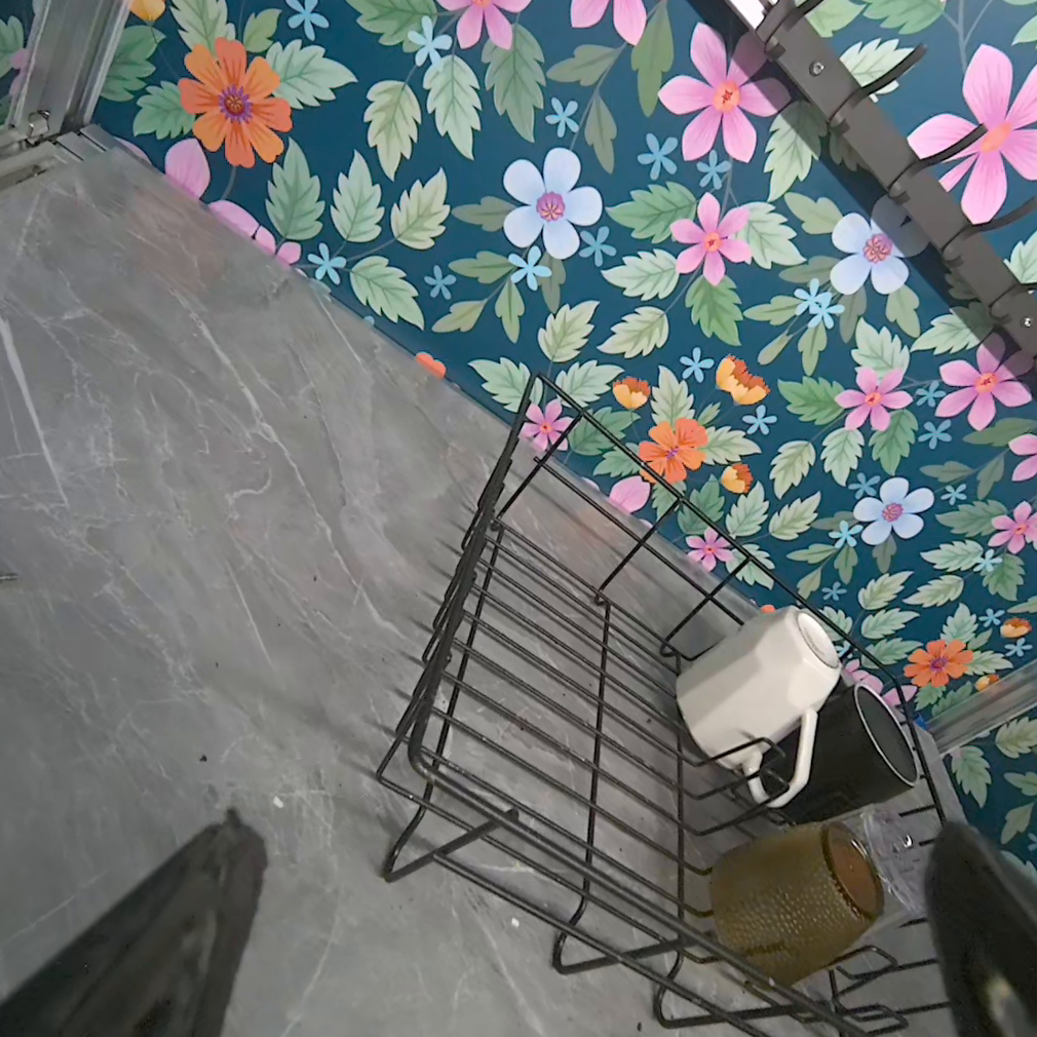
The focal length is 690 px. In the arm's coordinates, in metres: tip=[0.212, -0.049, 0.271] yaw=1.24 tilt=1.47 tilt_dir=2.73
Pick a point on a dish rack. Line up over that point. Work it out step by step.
Dish rack: pixel (573, 804)
Going straight down, the gripper lands: below the picture
Offset right in the picture ≈ 0.205 m
Offset up in the picture ≈ 0.212 m
Picture right, in the arm's axes = (cos(yaw), sin(yaw)) = (cos(1.24), sin(1.24)) = (0.325, 0.946)
Picture up, in the arm's axes = (-sin(yaw), cos(yaw)) = (-0.946, 0.325)
Move = offset right × picture right + offset up × picture up = 0.205 × (0.325, 0.946) + 0.212 × (-0.946, 0.325) = (-0.134, 0.263) m
New position = tip + move = (0.212, -0.049) + (-0.134, 0.263) = (0.078, 0.214) m
Length of the move = √((-0.134)² + 0.263²) = 0.295 m
Lined up before the move (within 0.02 m)? 0.295 ≥ 0.02, so no
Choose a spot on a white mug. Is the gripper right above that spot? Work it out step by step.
White mug: pixel (758, 684)
Going straight down, the gripper lands: below the picture
Offset right in the picture ≈ 0.292 m
Offset up in the picture ≈ 0.284 m
Picture right, in the arm's axes = (cos(yaw), sin(yaw)) = (cos(1.24), sin(1.24)) = (0.325, 0.946)
Picture up, in the arm's axes = (-sin(yaw), cos(yaw)) = (-0.946, 0.325)
Move = offset right × picture right + offset up × picture up = 0.292 × (0.325, 0.946) + 0.284 × (-0.946, 0.325) = (-0.174, 0.369) m
New position = tip + move = (0.212, -0.049) + (-0.174, 0.369) = (0.038, 0.320) m
Length of the move = √((-0.174)² + 0.369²) = 0.408 m
Lined up (within 0.02 m)? 0.408 ≥ 0.02, so no
